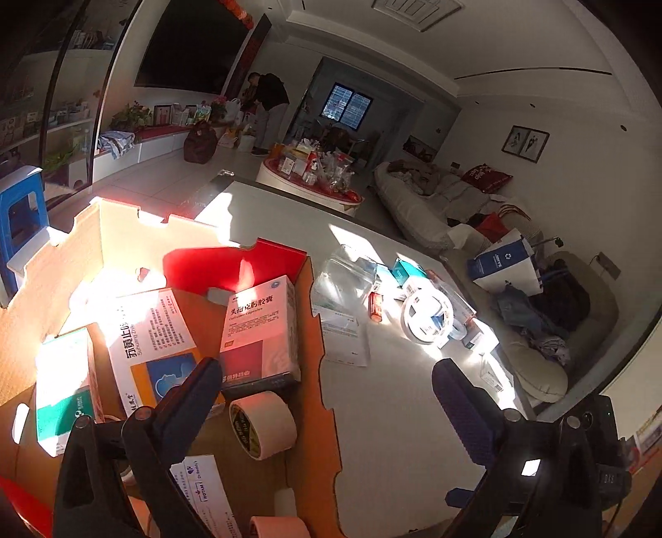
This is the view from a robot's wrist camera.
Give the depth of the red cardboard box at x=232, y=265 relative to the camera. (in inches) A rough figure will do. The red cardboard box at x=232, y=265 sits about 10in away.
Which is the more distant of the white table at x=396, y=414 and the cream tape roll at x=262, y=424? Farther: the white table
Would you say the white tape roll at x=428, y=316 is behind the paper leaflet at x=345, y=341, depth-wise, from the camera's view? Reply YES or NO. YES
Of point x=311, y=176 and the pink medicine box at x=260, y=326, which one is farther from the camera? Point x=311, y=176 is more distant.
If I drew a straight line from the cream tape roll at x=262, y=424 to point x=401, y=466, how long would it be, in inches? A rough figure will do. Around 6in, point to point.
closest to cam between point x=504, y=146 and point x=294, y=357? The nearer one is point x=294, y=357.
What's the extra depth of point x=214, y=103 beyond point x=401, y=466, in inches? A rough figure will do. Around 90in deeper.
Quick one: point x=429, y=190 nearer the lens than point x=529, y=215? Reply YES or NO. NO
